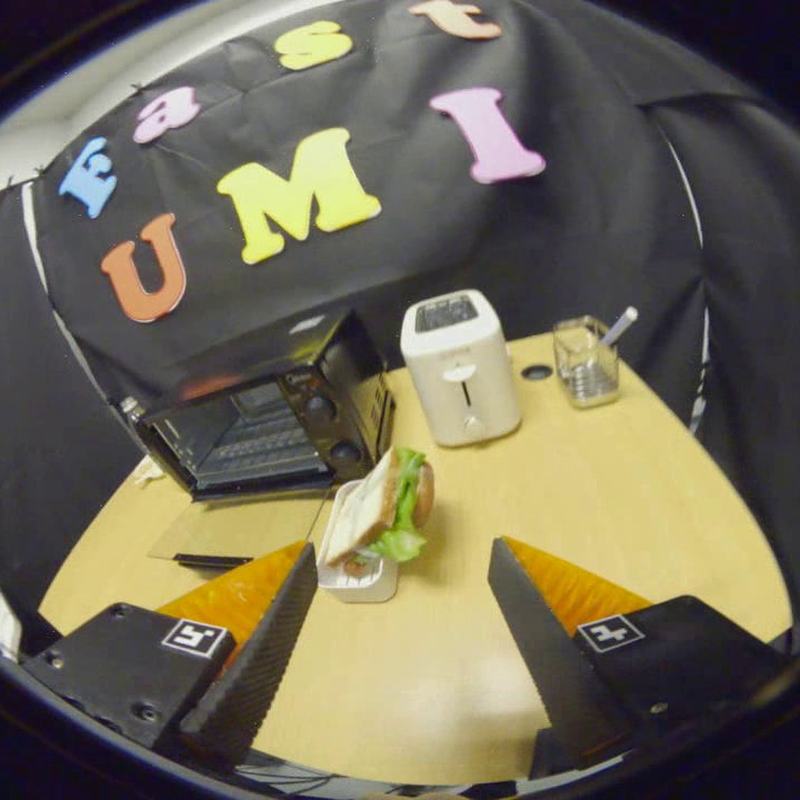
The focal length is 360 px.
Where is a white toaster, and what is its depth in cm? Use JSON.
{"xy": [450, 342], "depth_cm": 40.4}
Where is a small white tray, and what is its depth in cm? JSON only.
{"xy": [356, 590], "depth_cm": 27.8}
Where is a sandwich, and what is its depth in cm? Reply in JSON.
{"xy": [386, 509], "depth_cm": 25.0}
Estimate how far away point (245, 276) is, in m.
0.788
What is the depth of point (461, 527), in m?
0.355
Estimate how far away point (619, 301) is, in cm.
69.3
